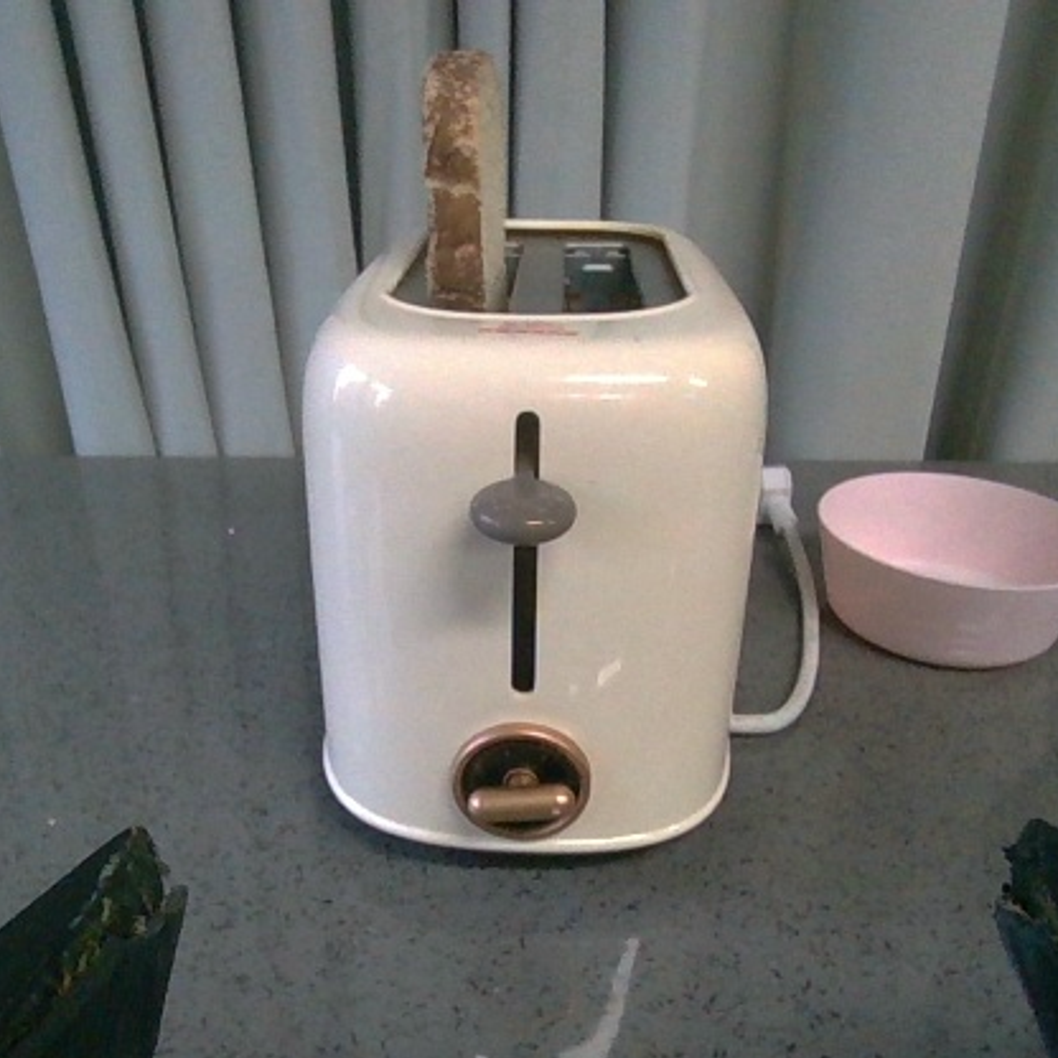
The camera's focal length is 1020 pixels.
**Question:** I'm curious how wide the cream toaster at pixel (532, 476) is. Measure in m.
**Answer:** It measures about 0.117 m.

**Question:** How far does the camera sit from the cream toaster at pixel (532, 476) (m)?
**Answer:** Its depth is about 0.243 m.

